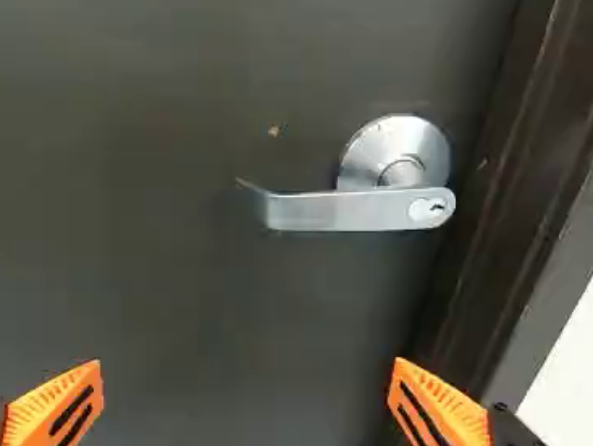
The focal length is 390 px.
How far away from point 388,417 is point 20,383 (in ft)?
1.323

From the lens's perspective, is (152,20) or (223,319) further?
(223,319)

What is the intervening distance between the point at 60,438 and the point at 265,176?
22.9 cm

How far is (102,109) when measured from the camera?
0.893 feet

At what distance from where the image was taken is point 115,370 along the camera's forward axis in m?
0.348

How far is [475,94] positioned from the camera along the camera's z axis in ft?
1.050

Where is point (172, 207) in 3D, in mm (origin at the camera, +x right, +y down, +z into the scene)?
(-101, -13, 305)

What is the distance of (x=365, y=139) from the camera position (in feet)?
1.020

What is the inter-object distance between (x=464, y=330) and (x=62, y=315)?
35.5 cm

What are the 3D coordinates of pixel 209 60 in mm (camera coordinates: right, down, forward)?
(-62, -110, 277)

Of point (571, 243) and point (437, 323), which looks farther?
point (437, 323)

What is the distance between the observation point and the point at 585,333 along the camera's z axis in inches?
13.09

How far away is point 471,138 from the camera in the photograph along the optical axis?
13.00 inches

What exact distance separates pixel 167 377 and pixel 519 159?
35.0cm

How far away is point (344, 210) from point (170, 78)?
0.151m

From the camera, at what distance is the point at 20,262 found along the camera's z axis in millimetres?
294

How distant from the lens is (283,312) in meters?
0.359

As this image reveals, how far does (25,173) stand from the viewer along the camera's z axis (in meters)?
0.273

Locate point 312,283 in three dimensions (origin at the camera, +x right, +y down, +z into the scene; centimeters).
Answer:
(1.3, 5.6, 35.4)

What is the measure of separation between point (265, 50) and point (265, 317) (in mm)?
218

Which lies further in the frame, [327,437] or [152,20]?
[327,437]
